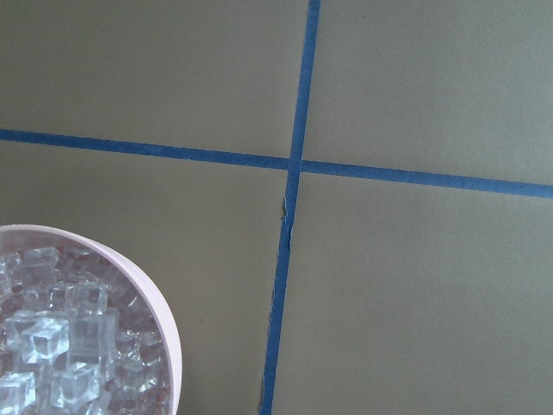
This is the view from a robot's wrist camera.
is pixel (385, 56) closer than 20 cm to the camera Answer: no
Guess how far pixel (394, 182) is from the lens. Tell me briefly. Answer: Maybe 33.4 cm.
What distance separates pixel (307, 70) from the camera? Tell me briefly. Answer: The depth is 34.4 cm.
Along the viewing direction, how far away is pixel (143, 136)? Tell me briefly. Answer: Close to 35.2 cm.
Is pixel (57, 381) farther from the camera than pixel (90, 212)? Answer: no
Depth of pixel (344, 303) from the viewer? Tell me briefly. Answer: Around 33.3 cm.
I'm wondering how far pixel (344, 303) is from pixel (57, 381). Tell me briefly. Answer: Around 22.3 cm, point to point.
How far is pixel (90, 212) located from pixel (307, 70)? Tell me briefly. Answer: roughly 22.6 cm
